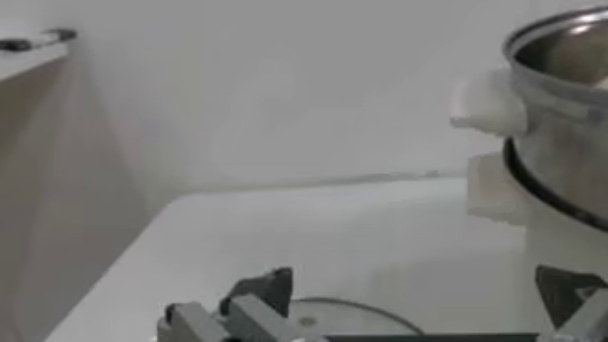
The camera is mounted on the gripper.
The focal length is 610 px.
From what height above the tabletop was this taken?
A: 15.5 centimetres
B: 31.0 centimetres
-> B: 31.0 centimetres
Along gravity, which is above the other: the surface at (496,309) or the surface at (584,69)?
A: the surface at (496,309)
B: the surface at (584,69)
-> B: the surface at (584,69)
